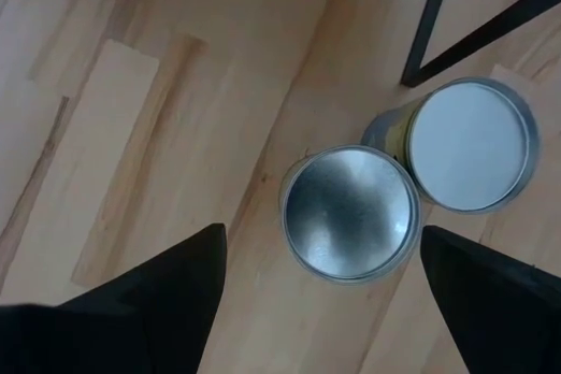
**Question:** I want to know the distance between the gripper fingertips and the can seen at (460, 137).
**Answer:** About 10.4 centimetres.

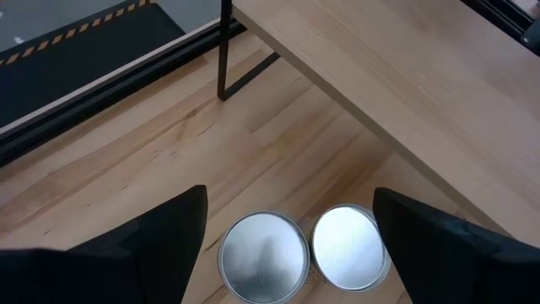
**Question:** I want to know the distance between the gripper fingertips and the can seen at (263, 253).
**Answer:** About 11.2 centimetres.

